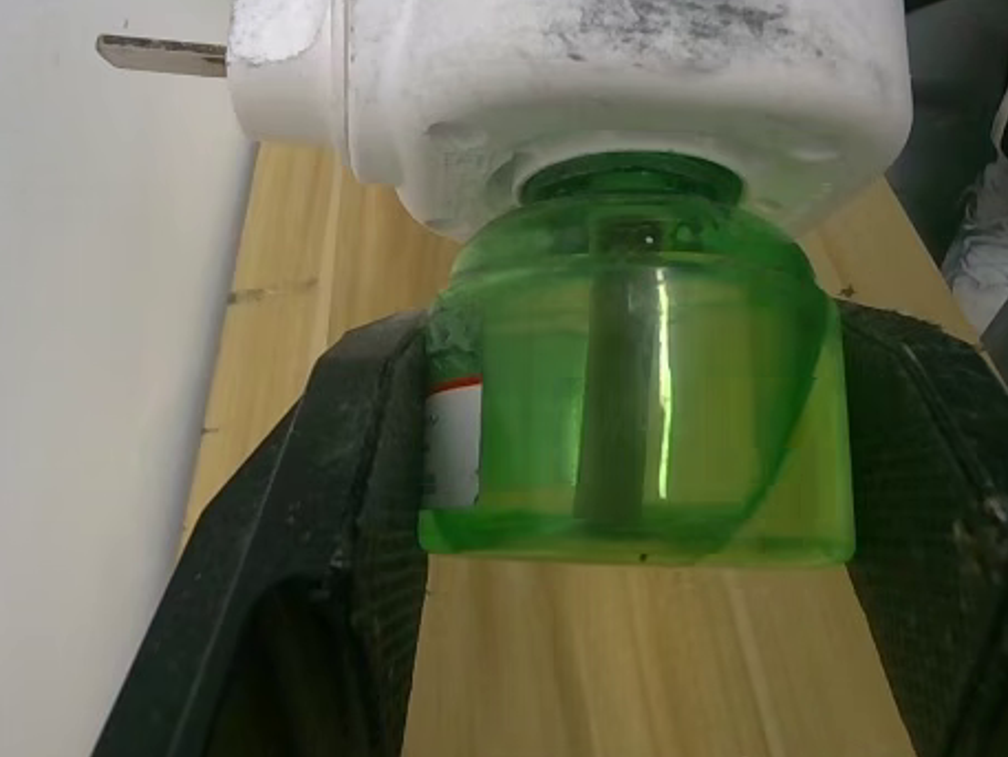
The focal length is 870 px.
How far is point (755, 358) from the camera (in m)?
0.074
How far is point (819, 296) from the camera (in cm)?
8.1
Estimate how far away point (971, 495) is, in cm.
6.3
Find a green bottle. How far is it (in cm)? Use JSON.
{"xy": [634, 343], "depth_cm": 7.3}
